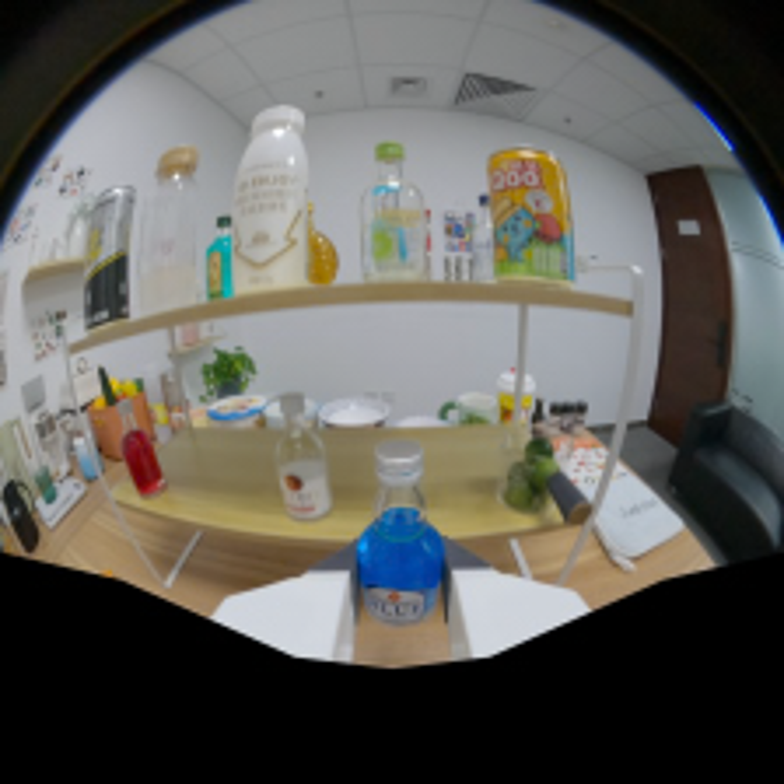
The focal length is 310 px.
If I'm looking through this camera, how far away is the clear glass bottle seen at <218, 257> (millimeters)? 254 mm
